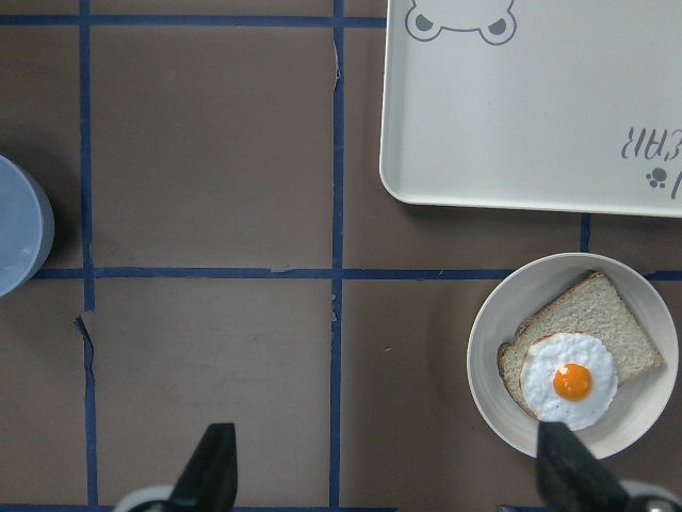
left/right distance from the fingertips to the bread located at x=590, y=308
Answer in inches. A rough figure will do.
That's 8in right.
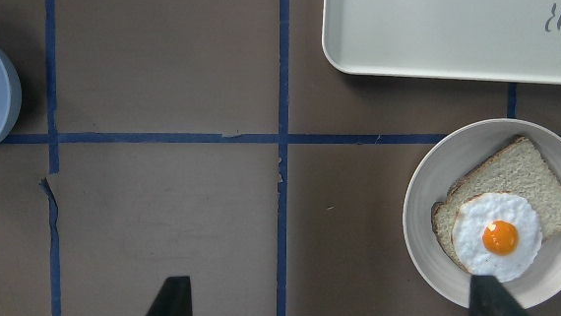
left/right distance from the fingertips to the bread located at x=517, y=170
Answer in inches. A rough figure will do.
That's 8in right.
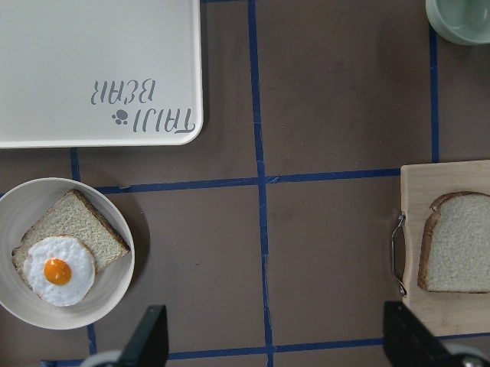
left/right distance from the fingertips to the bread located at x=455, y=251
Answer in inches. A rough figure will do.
That's 10in right.
